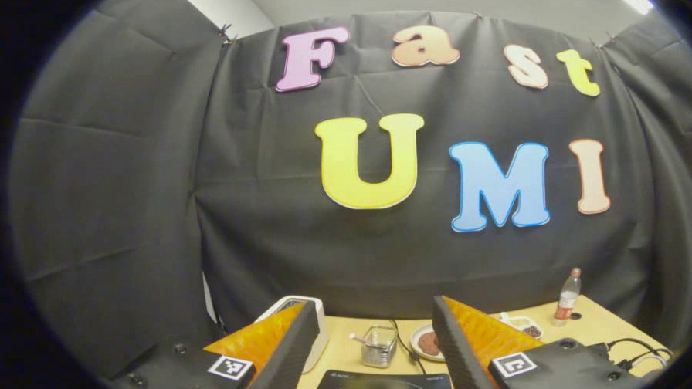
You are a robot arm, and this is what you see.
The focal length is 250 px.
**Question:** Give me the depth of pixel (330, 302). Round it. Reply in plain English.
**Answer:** In camera coordinates, pixel (330, 302) has a depth of 82 cm.

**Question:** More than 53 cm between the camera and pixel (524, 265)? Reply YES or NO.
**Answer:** YES

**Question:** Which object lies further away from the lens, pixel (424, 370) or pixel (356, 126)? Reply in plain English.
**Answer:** Between pixel (424, 370) and pixel (356, 126), the object deeper in the scene is pixel (356, 126).

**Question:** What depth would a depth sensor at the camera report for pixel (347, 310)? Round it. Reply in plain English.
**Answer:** The image puts pixel (347, 310) at a depth of 81 cm.

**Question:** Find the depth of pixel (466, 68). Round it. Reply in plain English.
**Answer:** From the lens, pixel (466, 68) is about 75 cm away.

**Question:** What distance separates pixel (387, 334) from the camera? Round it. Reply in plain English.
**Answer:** From where the picture was taken, pixel (387, 334) is about 59 cm away.

